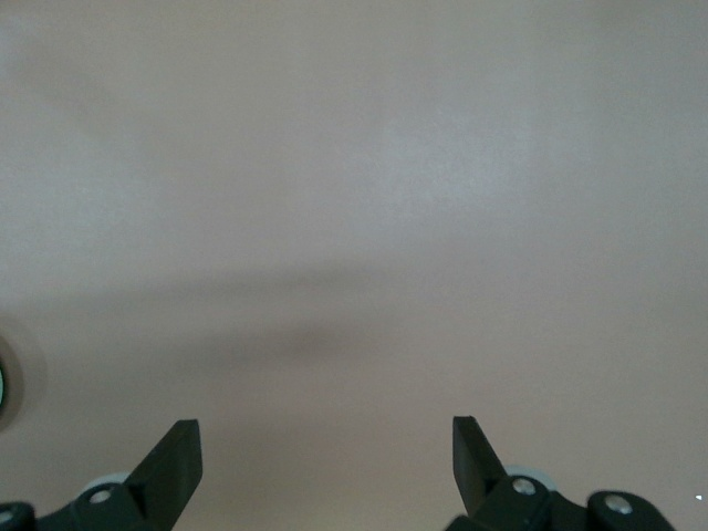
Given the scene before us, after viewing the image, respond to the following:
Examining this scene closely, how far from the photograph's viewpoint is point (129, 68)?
590 mm

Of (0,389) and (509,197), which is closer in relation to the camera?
(509,197)

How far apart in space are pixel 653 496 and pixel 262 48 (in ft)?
2.81

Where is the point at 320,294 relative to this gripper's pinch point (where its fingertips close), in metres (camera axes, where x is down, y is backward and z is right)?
(-0.020, -0.454, -0.042)

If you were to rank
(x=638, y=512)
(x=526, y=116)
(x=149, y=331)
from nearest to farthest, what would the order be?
(x=638, y=512) < (x=526, y=116) < (x=149, y=331)

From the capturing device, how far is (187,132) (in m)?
0.60

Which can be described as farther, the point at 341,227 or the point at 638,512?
the point at 341,227

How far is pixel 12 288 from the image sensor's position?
0.64 metres

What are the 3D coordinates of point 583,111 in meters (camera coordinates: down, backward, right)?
(-0.209, -0.569, 0.304)

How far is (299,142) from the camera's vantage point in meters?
0.59

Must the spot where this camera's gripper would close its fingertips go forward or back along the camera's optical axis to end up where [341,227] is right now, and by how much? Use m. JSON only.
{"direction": "forward", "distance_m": 0.440}

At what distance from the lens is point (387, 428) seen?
0.64 metres

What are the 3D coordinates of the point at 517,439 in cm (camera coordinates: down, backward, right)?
(25.6, -63.1, 23.8)

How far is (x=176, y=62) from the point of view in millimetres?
586

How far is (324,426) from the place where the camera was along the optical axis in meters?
0.64

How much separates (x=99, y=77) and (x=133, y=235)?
22.3cm

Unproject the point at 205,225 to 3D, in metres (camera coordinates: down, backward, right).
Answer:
(-0.060, -0.613, -0.218)

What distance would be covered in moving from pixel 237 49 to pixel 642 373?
72.9cm

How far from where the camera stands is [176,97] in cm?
59.2

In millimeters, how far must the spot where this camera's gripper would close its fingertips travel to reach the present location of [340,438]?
520

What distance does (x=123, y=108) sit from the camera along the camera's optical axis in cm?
59.8

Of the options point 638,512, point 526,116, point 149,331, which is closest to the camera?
point 638,512

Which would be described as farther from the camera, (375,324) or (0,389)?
(0,389)

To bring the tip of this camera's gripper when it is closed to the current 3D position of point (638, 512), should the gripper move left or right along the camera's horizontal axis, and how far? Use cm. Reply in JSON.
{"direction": "right", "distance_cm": 7.2}

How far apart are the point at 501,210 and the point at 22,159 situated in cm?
68.8

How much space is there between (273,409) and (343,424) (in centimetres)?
10.7

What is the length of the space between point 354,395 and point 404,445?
10.8 centimetres
